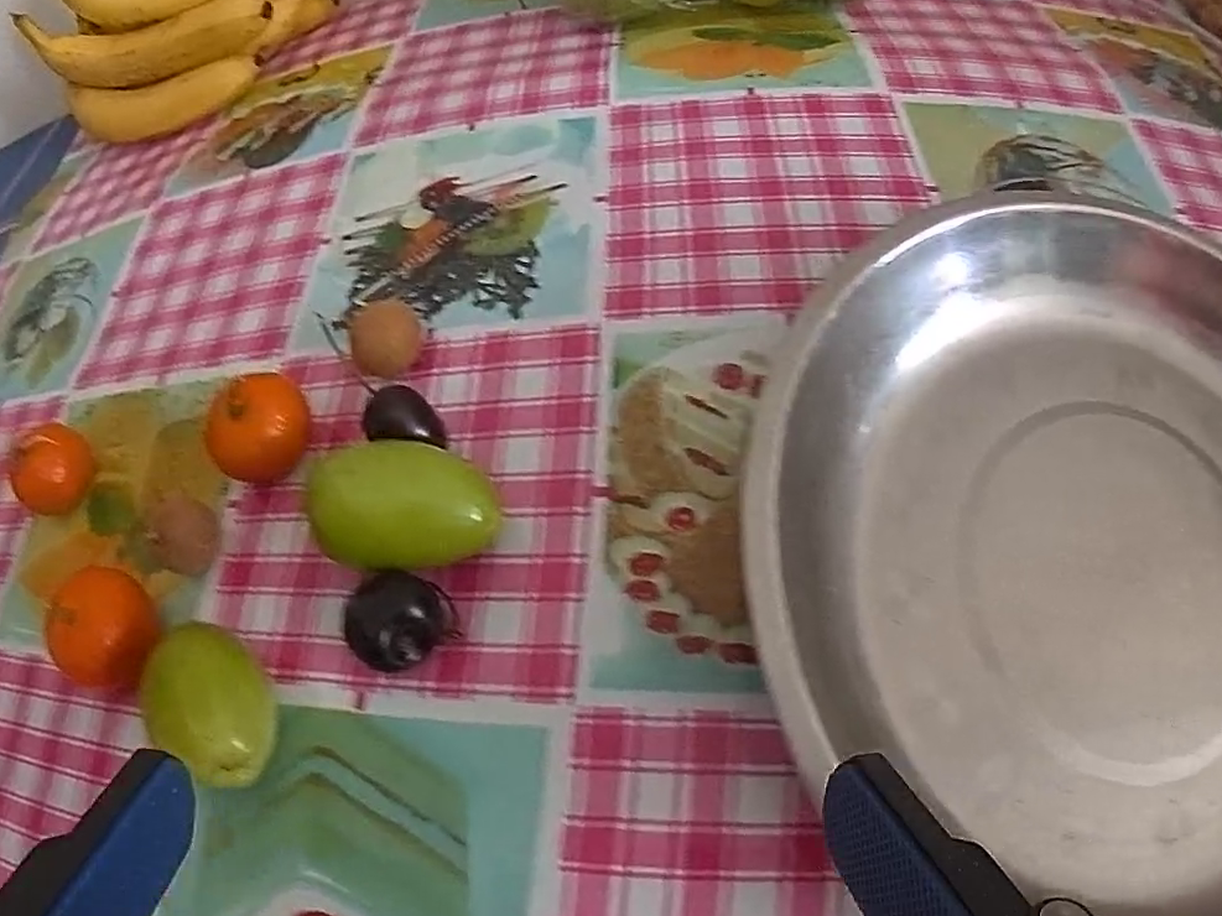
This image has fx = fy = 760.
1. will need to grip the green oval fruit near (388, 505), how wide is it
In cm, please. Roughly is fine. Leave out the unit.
3
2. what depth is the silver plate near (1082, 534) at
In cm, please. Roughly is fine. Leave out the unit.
17
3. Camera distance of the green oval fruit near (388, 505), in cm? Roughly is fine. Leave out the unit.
20
